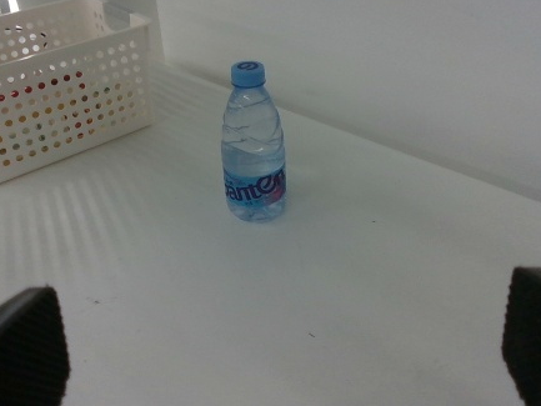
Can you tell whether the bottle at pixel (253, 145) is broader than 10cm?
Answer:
No.
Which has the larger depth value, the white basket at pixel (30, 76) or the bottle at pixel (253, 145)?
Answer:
The white basket.
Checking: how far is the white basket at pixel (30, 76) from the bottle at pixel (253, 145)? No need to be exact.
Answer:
0.29m.
